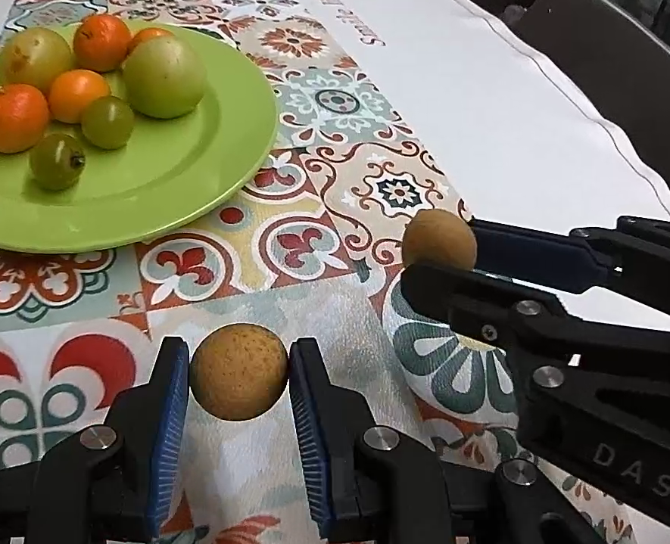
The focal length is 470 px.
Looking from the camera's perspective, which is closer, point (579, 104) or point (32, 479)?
point (32, 479)

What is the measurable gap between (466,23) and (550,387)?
53.9 centimetres

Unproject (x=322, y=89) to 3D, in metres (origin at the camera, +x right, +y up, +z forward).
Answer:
(-0.006, 0.130, 0.317)

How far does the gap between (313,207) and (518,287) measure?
0.455 ft

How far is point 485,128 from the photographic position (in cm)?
34.4

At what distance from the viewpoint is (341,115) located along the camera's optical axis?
302 millimetres

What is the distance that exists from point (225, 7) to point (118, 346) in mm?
344

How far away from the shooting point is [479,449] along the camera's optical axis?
0.19 metres

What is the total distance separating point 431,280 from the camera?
0.15m

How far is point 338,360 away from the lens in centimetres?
19.5

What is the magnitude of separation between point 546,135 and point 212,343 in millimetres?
362

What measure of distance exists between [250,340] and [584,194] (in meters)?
0.32

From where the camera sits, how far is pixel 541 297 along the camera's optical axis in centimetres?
12.1

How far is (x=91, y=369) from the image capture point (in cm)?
16.2

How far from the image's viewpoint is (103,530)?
0.06 meters

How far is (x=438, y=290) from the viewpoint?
147 mm

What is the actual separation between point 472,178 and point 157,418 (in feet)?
0.87

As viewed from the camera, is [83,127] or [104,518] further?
[83,127]

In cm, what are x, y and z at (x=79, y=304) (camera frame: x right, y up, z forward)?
(-10.7, -1.6, 17.6)

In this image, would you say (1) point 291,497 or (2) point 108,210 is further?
(2) point 108,210

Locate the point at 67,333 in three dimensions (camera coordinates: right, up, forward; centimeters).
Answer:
(-10.8, -2.7, 16.7)

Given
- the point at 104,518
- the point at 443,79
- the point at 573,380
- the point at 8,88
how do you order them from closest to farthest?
the point at 104,518, the point at 573,380, the point at 8,88, the point at 443,79

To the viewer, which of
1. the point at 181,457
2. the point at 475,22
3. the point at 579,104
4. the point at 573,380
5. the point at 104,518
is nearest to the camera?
the point at 104,518
